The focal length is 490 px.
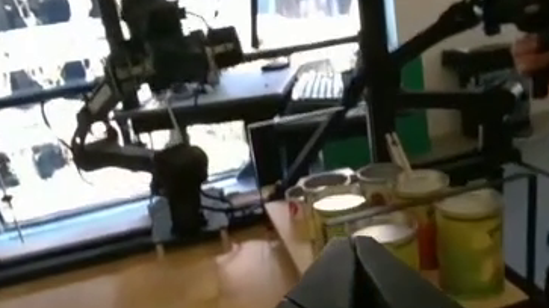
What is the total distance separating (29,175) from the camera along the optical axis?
3.136 m

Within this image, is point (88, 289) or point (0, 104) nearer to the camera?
point (88, 289)

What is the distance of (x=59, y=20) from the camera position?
9.852ft

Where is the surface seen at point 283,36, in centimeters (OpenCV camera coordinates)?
(6.8, -78.8, 334.0)

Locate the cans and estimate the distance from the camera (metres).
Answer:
(406, 219), 0.474 metres

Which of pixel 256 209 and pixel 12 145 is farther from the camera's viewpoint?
pixel 12 145

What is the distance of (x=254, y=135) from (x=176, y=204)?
297mm

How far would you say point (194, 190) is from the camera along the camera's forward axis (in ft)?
2.706

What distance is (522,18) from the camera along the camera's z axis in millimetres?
691

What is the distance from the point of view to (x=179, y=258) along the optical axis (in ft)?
2.520

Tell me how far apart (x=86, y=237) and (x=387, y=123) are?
22.33 inches

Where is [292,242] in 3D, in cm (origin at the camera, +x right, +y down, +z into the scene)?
(2.6, 12.1, 66.5)

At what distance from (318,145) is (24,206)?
2867 millimetres

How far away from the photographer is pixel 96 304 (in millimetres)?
678

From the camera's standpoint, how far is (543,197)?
8.619 ft

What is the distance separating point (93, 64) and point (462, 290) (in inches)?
117.33

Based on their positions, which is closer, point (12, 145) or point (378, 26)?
point (378, 26)

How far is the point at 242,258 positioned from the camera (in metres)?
0.734
